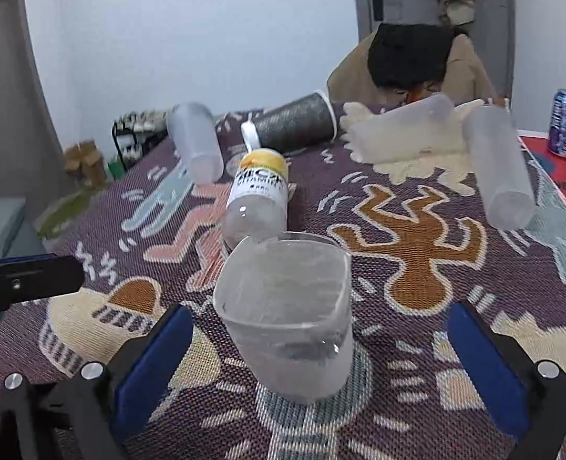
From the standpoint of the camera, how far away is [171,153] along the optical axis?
0.571 metres

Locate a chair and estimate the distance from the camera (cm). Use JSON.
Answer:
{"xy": [413, 71], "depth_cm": 86.3}

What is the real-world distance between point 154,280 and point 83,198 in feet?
8.594

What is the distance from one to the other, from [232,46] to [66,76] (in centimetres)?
152.6

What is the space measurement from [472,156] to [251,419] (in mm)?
396

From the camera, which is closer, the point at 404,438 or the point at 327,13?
the point at 404,438

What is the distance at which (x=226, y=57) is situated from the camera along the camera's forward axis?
5.623ft

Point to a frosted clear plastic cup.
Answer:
(287, 318)

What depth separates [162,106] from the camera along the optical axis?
2.006 m

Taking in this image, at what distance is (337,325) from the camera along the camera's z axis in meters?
0.137

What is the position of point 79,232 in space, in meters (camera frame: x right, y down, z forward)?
(-0.285, 0.008, 0.385)

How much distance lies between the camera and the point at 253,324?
0.134m

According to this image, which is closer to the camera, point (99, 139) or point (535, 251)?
point (535, 251)

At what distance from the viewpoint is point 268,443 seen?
178 millimetres

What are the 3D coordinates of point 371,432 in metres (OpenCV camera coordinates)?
(0.052, 0.131, 0.172)

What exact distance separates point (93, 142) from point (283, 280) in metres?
2.822

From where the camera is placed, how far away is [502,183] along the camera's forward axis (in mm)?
273

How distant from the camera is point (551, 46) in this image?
2.860 ft

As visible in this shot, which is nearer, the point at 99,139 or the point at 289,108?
the point at 289,108
